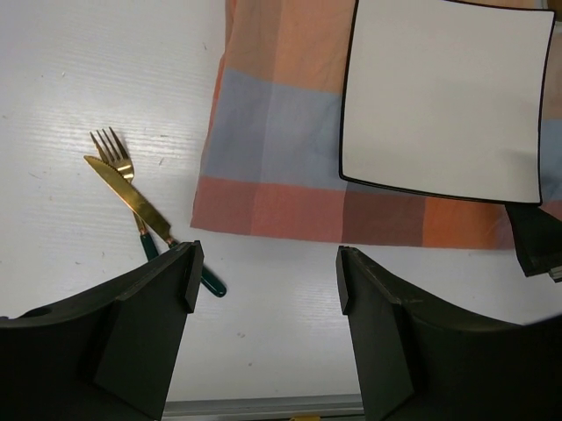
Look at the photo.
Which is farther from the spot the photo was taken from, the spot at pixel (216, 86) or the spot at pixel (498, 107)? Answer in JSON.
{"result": "spot at pixel (498, 107)"}
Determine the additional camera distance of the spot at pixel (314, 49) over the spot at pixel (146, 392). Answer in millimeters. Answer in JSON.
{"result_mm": 245}
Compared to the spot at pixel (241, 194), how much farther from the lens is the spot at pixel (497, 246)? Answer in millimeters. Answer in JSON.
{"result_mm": 84}
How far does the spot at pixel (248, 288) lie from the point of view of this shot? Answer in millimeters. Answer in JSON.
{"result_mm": 389}
